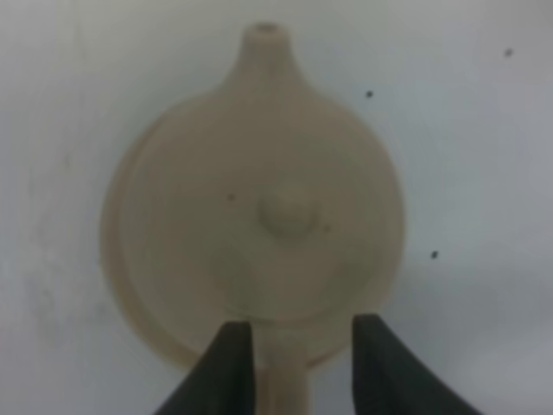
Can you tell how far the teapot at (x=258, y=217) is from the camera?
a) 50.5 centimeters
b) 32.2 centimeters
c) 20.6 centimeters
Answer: c
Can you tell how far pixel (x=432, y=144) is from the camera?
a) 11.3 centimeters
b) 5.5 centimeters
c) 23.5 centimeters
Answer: c
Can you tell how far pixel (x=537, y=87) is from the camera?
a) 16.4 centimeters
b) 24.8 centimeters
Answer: b
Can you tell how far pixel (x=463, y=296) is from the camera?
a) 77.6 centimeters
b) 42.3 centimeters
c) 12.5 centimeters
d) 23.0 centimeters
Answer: d
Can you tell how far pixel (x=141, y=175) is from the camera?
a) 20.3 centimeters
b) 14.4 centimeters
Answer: a
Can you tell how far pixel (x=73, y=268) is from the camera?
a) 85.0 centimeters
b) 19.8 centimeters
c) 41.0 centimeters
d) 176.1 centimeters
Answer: b
